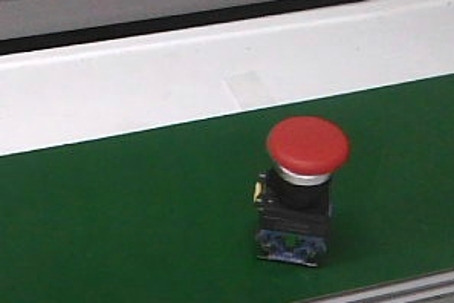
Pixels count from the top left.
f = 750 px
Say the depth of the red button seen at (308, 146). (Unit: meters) Around 0.36 meters.
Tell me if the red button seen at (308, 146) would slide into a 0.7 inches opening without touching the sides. No.
